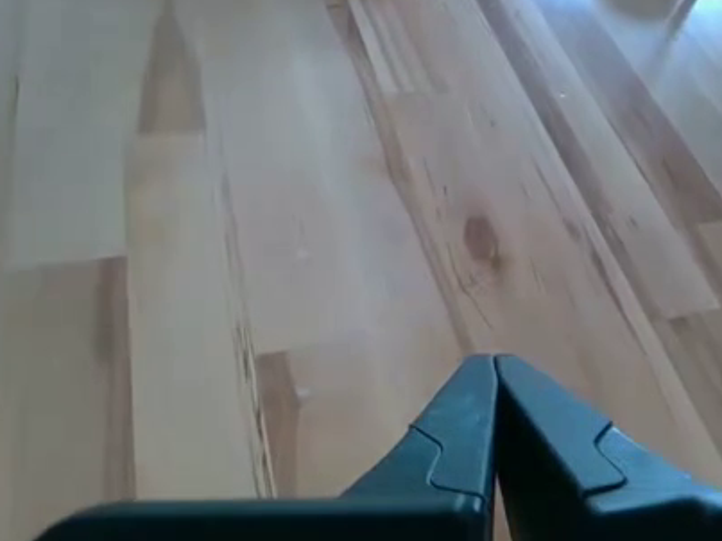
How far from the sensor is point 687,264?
0.905 feet

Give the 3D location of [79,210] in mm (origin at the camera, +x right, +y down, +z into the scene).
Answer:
(-118, -25, 267)

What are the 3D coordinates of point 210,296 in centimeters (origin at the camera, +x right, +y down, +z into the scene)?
(-6.0, 1.1, 24.7)

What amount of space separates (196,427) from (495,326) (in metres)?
0.125

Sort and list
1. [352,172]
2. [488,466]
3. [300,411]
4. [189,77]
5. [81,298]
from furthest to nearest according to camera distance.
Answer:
[189,77], [352,172], [81,298], [300,411], [488,466]

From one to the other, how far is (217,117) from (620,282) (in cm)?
21.6

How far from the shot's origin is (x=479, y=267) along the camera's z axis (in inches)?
10.45

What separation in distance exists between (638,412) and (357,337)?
0.122 metres

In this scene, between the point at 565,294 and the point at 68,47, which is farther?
the point at 68,47

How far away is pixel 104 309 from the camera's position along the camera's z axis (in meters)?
0.241

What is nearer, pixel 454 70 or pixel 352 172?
pixel 352 172

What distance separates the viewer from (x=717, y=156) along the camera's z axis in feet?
1.066

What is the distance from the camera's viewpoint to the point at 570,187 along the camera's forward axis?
0.300 m

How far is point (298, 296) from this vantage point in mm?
250

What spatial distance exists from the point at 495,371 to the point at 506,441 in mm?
13

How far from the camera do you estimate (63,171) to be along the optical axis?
278 millimetres

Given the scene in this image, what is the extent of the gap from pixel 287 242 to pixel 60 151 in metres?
0.112

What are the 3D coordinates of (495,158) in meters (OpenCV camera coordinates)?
(0.073, -0.060, 0.306)

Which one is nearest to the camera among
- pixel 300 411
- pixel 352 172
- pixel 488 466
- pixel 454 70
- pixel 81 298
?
pixel 488 466

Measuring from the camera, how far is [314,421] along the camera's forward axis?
220mm

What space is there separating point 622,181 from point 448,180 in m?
0.100

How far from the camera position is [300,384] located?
228mm

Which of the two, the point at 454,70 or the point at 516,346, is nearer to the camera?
the point at 516,346
